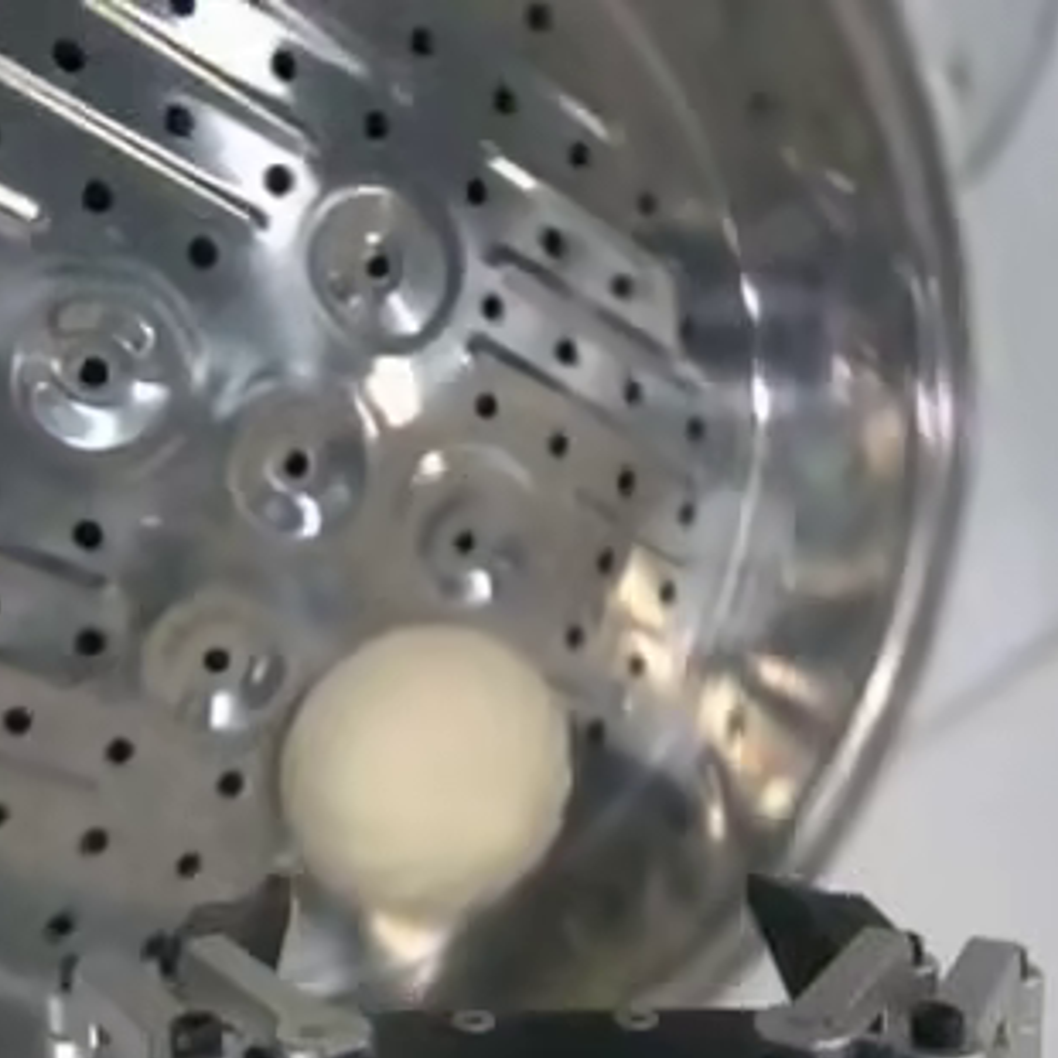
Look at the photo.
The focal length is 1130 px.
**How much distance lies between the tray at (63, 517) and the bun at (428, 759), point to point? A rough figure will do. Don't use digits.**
Ten centimetres

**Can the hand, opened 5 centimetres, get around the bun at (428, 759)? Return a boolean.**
False

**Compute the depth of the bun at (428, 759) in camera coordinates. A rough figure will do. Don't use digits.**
Twenty-eight centimetres

